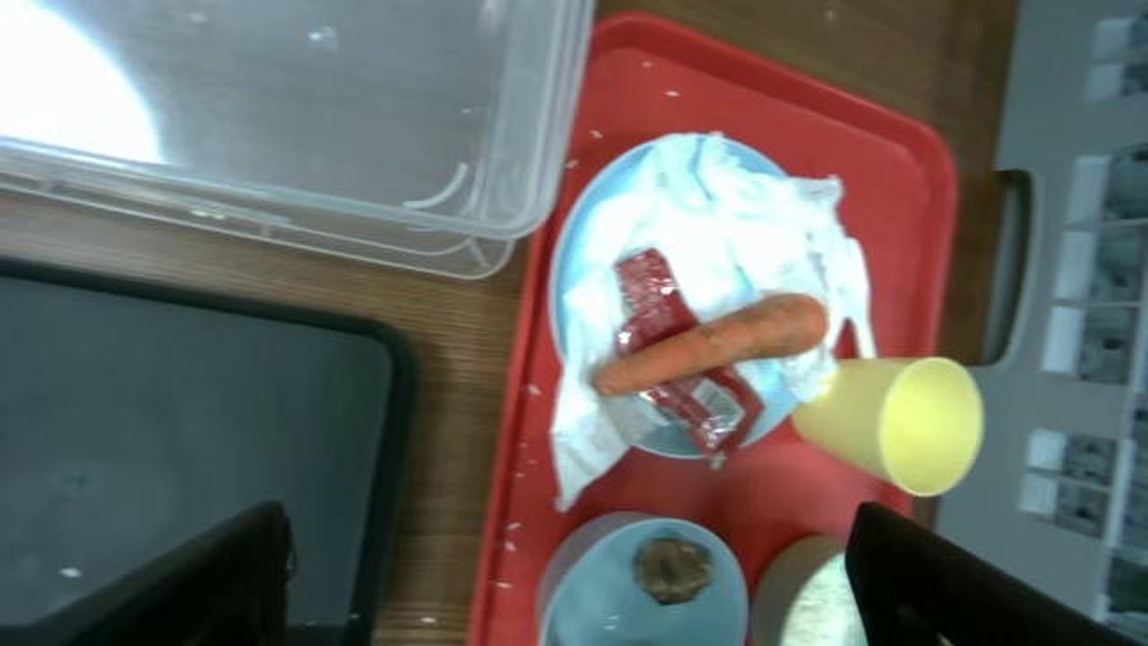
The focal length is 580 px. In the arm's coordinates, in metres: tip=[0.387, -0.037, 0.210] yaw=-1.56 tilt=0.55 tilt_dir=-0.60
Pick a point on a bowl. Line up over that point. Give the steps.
Bowl: pixel (600, 611)
Spot straight below the gripper: (432, 381)
Gap right in the image ≈ 0.095 m
Gap up in the image ≈ -0.135 m
Image right, in the arm's axes = (cos(yaw), sin(yaw)) = (cos(-1.56), sin(-1.56)) = (0.011, -1.000)
Image up, in the arm's axes = (-sin(yaw), cos(yaw)) = (1.000, 0.011)
Move = gap right · image right + gap up · image up = 0.095 · (0.011, -1.000) + (-0.135) · (1.000, 0.011) = (-0.134, -0.096) m
Target = tip + move = (0.387, -0.037) + (-0.134, -0.096) = (0.253, -0.133) m
Length of the move = √((-0.134)² + (-0.096)²) = 0.165 m
Lined up already (within 0.02 m)? 0.165 ≥ 0.02, so no
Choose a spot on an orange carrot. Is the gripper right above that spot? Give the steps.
Orange carrot: pixel (775, 329)
Spot straight below the gripper: (432, 381)
Gap right in the image ≈ 0.185 m
Gap up in the image ≈ 0.029 m
Image right, in the arm's axes = (cos(yaw), sin(yaw)) = (cos(-1.56), sin(-1.56)) = (0.011, -1.000)
Image up, in the arm's axes = (-sin(yaw), cos(yaw)) = (1.000, 0.011)
Move = gap right · image right + gap up · image up = 0.185 · (0.011, -1.000) + 0.029 · (1.000, 0.011) = (0.031, -0.185) m
Target = tip + move = (0.387, -0.037) + (0.031, -0.185) = (0.418, -0.222) m
Length of the move = √(0.031² + (-0.185)²) = 0.188 m
Lined up (within 0.02 m)? 0.188 ≥ 0.02, so no
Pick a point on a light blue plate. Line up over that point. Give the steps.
Light blue plate: pixel (668, 442)
Spot straight below the gripper: (432, 381)
Gap right in the image ≈ 0.131 m
Gap up in the image ≈ -0.036 m
Image right, in the arm's axes = (cos(yaw), sin(yaw)) = (cos(-1.56), sin(-1.56)) = (0.011, -1.000)
Image up, in the arm's axes = (-sin(yaw), cos(yaw)) = (1.000, 0.011)
Move = gap right · image right + gap up · image up = 0.131 · (0.011, -1.000) + (-0.036) · (1.000, 0.011) = (-0.035, -0.131) m
Target = tip + move = (0.387, -0.037) + (-0.035, -0.131) = (0.352, -0.168) m
Length of the move = √((-0.035)² + (-0.131)²) = 0.136 m
Lined up already (within 0.02 m)? 0.136 ≥ 0.02, so no
